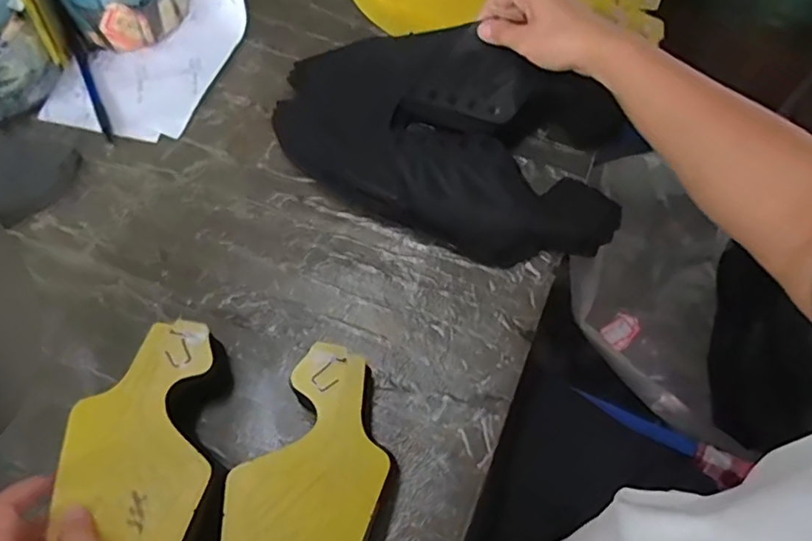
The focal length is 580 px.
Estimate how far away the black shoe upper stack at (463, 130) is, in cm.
53.2
